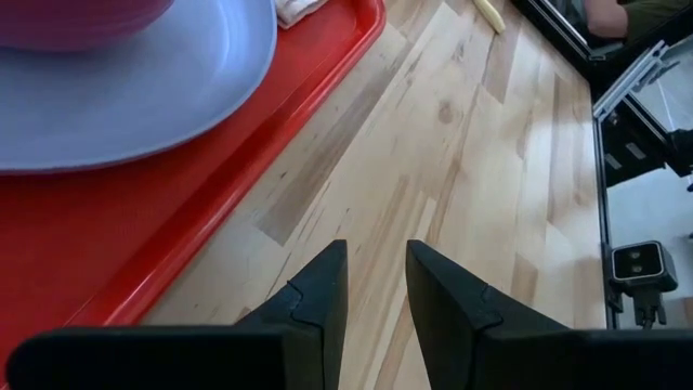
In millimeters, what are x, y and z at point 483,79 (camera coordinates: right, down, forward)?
(166, -146, 432)

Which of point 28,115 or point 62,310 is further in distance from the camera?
point 28,115

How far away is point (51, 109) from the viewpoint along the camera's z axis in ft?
0.555

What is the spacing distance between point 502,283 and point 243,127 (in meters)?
0.240

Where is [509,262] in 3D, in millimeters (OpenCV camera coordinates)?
(143, 58, 311)

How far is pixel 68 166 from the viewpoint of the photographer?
0.445 ft

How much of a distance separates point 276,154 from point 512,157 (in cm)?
29.0

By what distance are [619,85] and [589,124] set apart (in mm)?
106

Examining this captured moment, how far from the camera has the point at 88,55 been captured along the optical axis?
18.8cm

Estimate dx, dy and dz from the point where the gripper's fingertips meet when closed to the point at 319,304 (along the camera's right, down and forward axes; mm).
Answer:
(-16, 1, -43)

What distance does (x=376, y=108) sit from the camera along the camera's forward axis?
0.303 m

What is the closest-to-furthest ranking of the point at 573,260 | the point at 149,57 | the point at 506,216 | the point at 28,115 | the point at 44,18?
the point at 44,18 → the point at 28,115 → the point at 149,57 → the point at 506,216 → the point at 573,260

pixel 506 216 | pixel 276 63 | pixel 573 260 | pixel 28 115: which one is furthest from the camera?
pixel 573 260

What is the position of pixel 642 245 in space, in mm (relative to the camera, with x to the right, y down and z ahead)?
(314, 51, 371)

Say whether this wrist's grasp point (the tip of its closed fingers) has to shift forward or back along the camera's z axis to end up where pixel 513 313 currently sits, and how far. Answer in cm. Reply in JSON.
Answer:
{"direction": "back", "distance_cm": 4.7}

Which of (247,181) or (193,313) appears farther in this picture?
(247,181)

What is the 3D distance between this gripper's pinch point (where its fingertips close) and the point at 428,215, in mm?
180

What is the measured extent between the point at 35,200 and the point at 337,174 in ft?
0.538

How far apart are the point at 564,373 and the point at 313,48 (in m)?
0.295

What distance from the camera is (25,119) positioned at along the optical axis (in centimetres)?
16.2

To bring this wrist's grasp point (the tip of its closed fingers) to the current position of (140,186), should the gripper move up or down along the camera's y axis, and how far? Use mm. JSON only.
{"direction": "up", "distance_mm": 25}

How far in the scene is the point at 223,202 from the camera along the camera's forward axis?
178 mm

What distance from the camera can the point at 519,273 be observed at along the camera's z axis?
1.020 feet

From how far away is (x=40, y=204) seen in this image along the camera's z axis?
0.155 metres

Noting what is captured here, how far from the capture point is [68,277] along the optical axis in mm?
149

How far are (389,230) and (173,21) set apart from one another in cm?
19.9

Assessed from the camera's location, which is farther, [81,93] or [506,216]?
[506,216]
